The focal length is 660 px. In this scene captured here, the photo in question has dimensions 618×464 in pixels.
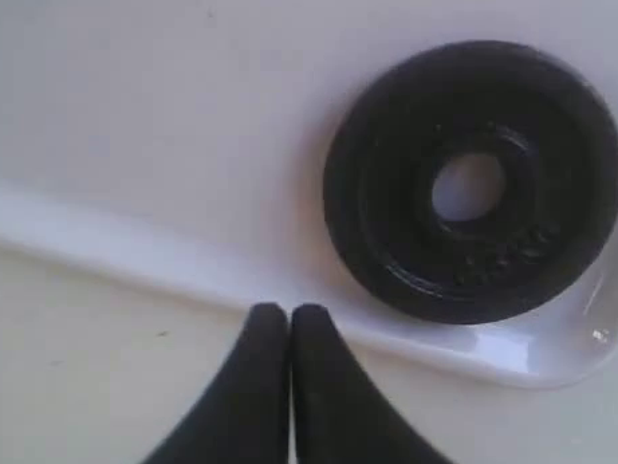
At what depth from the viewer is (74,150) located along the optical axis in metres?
0.214

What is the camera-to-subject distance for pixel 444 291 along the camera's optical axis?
0.217 m

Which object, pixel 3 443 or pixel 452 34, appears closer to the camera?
pixel 452 34

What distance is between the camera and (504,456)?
24.7cm

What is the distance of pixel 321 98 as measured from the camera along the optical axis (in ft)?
0.697

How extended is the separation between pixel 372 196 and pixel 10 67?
0.122 metres

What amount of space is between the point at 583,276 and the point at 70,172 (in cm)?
17.5

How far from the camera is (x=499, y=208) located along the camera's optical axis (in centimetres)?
21.6

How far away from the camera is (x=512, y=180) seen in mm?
209

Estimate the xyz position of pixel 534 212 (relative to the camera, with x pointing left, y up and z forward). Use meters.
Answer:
(-0.070, 0.006, 0.209)

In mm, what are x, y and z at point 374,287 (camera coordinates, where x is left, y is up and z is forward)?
(-21, -18, 217)

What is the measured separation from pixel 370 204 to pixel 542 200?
0.171ft

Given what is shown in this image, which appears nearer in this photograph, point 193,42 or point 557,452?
point 193,42

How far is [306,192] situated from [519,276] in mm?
73

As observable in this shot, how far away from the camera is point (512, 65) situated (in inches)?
7.79

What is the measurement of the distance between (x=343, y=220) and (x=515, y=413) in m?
0.097

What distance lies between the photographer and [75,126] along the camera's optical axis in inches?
8.35

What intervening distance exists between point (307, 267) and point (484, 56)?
8.7cm

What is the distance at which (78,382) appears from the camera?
0.236 m

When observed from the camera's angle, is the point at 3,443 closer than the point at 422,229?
No

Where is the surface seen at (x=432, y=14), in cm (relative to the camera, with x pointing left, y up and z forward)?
(-3.8, 6.8, 20.8)
